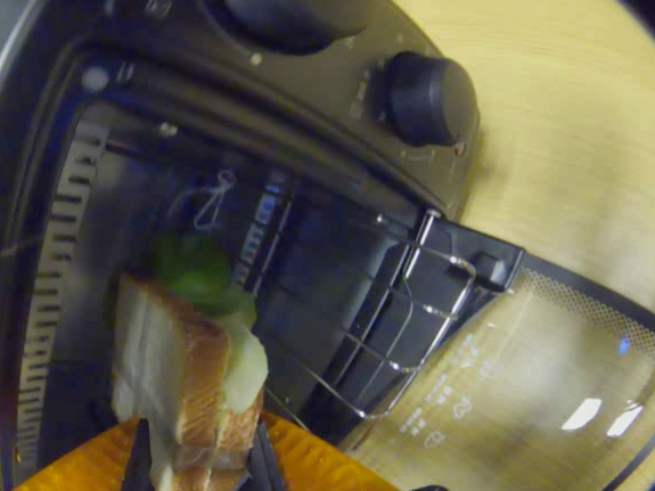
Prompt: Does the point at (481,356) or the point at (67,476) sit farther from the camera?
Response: The point at (481,356).

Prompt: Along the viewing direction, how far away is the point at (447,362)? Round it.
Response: 17 centimeters.

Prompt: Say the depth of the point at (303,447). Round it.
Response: 11 centimeters.

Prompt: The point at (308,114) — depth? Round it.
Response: 9 centimeters.

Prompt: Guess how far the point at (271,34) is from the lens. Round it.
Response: 8 centimeters.

